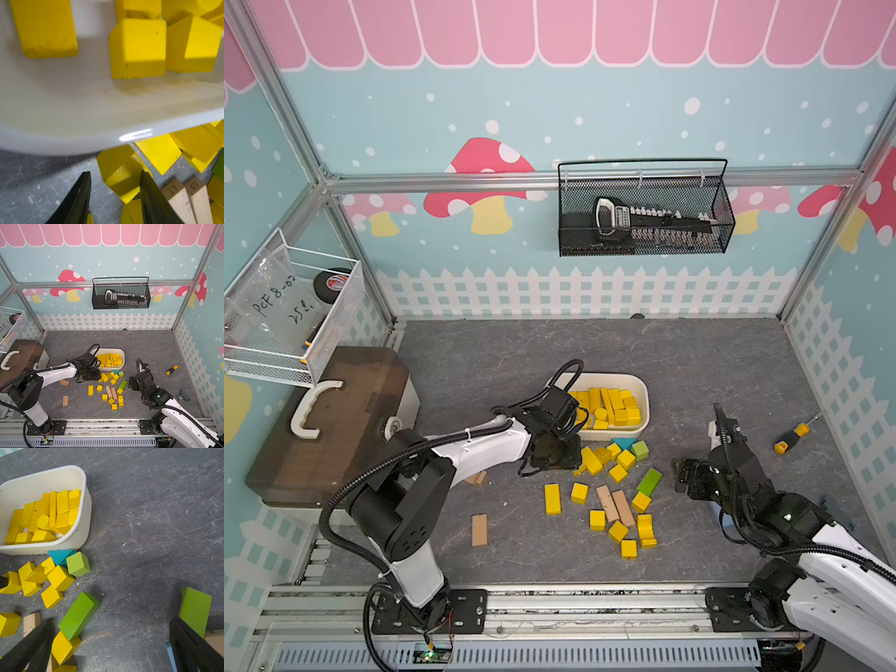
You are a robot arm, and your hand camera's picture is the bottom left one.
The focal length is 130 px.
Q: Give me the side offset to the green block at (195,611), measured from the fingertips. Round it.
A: right 10 cm
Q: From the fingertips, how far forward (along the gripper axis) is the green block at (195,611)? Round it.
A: 5 cm
